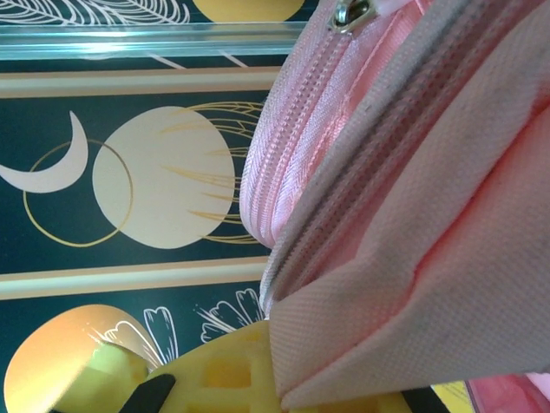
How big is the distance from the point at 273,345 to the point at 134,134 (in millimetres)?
622

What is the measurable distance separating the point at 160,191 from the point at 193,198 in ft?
0.197

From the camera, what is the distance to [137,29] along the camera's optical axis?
595 mm

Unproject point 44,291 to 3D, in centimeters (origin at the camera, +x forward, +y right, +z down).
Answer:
(58.5, -39.8, 14.6)

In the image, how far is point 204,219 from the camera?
24.48 inches

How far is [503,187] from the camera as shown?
0.187 feet

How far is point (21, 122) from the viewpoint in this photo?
1.963 feet

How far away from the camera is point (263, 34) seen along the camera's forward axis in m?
0.620

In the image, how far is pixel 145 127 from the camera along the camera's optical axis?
61.9 centimetres

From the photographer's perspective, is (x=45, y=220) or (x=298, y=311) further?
(x=45, y=220)

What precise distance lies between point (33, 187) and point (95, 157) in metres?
0.118

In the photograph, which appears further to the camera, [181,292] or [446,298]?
[181,292]

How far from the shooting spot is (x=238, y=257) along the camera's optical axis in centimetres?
62.4

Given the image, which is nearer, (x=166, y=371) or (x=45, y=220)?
(x=166, y=371)

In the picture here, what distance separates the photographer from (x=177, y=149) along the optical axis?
62.3 centimetres

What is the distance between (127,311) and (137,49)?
467 millimetres

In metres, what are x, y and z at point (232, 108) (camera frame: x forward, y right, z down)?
(0.635, -0.078, -0.182)

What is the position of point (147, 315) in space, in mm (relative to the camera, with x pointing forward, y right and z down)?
(601, -226, 192)

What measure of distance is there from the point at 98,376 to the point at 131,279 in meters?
0.432

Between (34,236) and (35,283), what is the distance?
0.265 feet

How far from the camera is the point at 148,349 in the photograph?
598 millimetres
